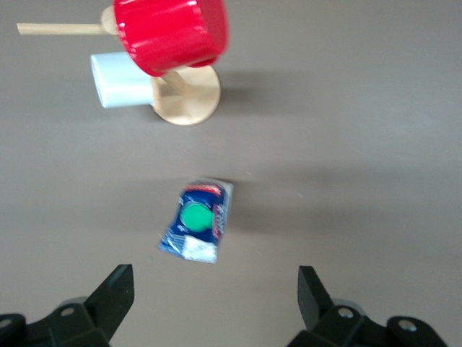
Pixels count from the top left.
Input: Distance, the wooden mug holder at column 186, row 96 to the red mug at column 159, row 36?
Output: 29.0 cm
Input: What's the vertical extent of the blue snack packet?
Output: 20.0 cm
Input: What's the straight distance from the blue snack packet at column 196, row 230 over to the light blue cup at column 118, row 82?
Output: 20.5 cm
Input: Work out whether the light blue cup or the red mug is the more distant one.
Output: the light blue cup
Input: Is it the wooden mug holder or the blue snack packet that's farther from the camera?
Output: the wooden mug holder
